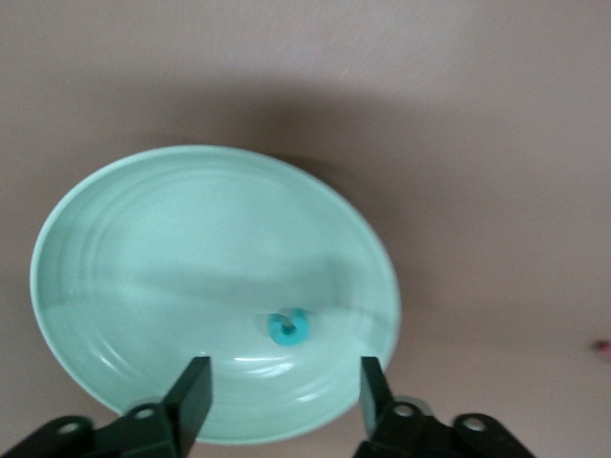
Does the gap between the lens and the surface at (148, 145) exceed 8 cm? Yes.
Does the gap between the lens and the pale sage-green plate at (143, 258) exceed 10 cm? Yes.
Does the gap between the lens and the surface at (289, 201) exceed 33 cm? No.
Does the gap between the lens and the surface at (367, 120) exceed 12 cm? Yes.
Does the gap between the lens and the surface at (399, 239) exceed 9.5 cm? Yes.
Does the gap between the lens and the surface at (372, 407) exceed 8 cm? Yes.
